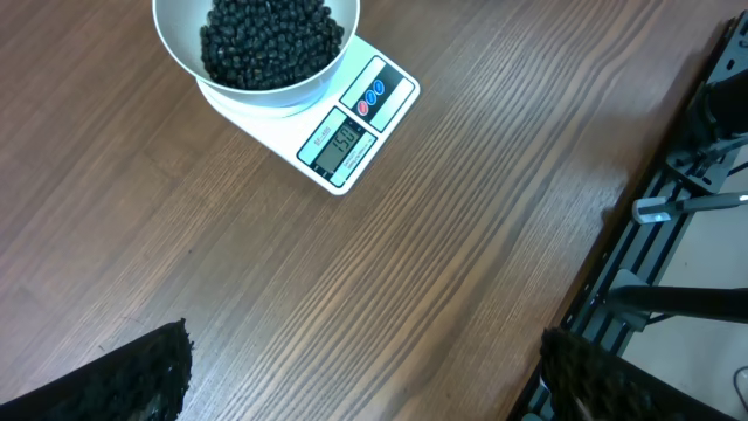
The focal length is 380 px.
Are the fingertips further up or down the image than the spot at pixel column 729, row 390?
In the image, the fingertips appear further up.

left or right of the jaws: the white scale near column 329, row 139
Going by the photo, left.

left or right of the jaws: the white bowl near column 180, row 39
Going by the photo, left.

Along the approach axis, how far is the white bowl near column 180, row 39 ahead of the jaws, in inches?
The white bowl near column 180, row 39: 11.2 in.

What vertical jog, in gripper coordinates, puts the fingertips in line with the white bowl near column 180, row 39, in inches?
For the arm to point straight at the white bowl near column 180, row 39, its up/down shift in the gripper's frame is 2.5 in up.

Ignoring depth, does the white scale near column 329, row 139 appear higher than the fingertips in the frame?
Yes.

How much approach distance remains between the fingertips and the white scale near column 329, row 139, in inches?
The white scale near column 329, row 139: 11.9 in.

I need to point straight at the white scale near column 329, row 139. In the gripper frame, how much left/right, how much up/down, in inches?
You'd move 1.8 in to the left and 1.2 in down.

